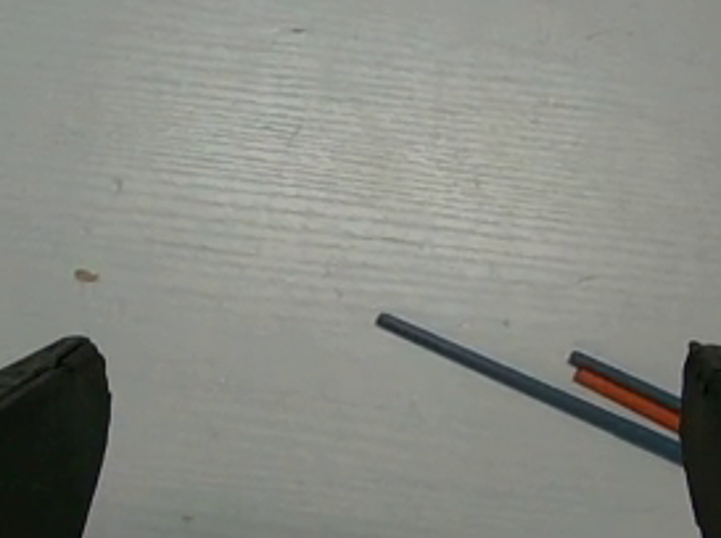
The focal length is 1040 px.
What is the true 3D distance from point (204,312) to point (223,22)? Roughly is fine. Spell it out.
Nine centimetres.
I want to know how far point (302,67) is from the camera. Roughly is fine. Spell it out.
Thirty-three centimetres.
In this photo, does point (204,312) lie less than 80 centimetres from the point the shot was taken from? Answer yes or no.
Yes.
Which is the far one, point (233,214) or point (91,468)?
Point (233,214).
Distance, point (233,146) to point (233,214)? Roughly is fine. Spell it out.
Two centimetres.
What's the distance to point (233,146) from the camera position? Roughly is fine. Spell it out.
Thirty-three centimetres.
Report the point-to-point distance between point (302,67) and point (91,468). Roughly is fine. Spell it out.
Twenty-one centimetres.
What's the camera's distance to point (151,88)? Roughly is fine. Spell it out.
Thirty-three centimetres.
